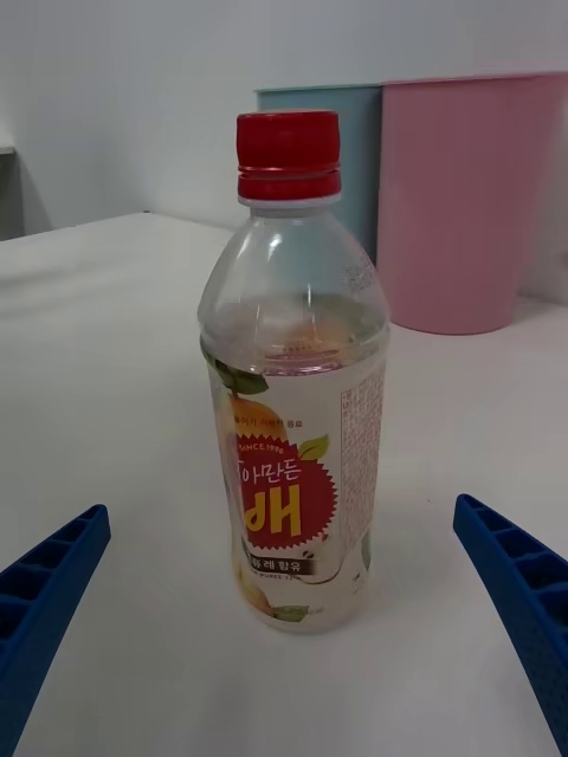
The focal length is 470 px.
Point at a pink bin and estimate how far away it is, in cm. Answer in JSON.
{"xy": [458, 195], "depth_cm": 40.4}
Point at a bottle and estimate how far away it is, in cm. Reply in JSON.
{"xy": [295, 335], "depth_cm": 14.1}
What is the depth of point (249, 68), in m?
0.690
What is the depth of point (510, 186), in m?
0.398
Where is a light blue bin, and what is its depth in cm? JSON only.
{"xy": [360, 114], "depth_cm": 46.6}
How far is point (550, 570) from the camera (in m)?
0.106
